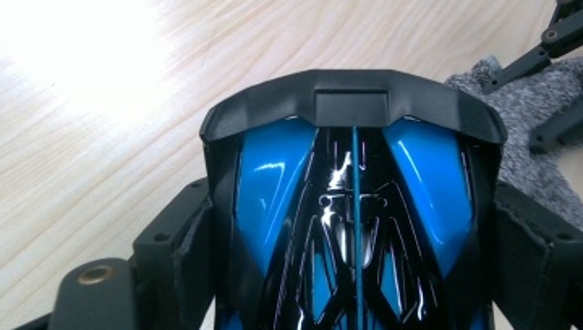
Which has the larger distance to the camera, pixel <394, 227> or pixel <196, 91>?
pixel <196, 91>

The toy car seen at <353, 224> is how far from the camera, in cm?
roughly 7.5 cm

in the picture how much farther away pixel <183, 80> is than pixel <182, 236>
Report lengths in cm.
roughly 16.1 cm

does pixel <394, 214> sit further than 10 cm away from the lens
nope

